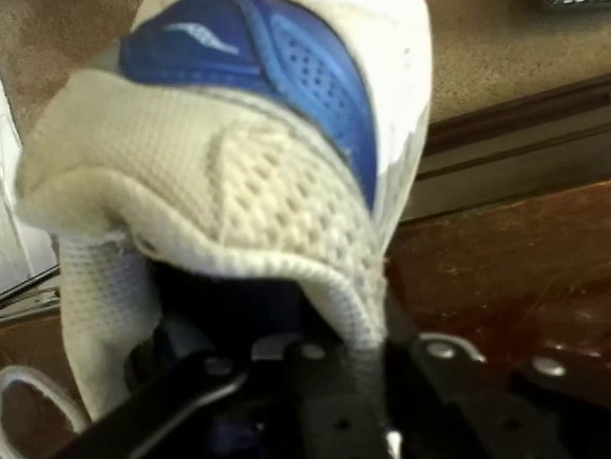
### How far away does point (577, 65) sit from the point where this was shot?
108.9 centimeters

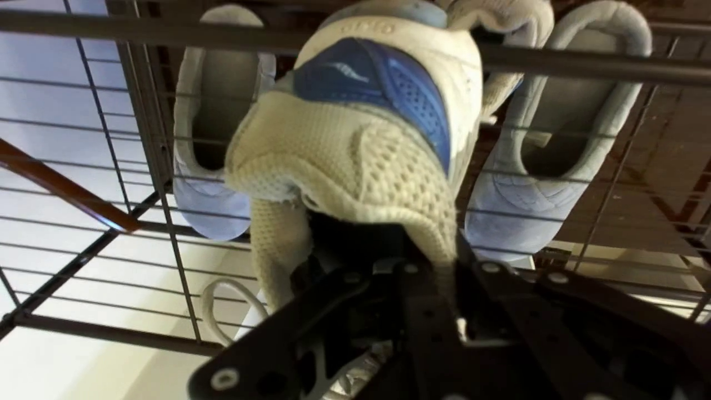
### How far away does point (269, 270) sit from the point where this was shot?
15.0 centimeters

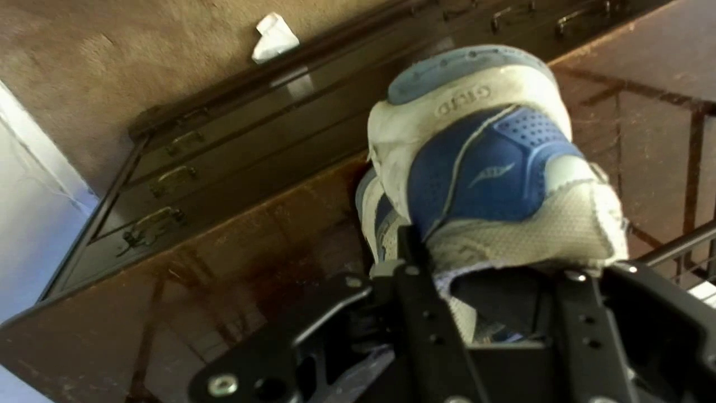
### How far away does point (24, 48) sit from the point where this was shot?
97.4 centimeters

